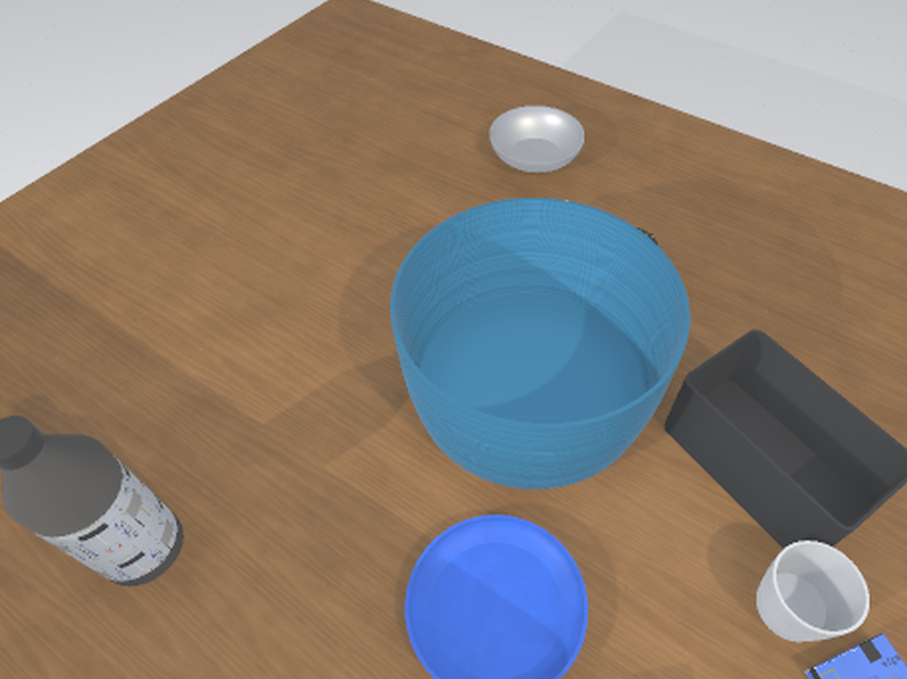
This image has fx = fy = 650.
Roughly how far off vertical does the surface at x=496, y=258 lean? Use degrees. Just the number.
4
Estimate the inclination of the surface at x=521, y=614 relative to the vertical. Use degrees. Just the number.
90
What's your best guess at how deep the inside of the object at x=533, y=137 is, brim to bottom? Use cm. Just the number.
3
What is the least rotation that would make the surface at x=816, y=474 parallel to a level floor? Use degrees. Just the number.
1
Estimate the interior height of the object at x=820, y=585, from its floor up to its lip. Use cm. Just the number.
5
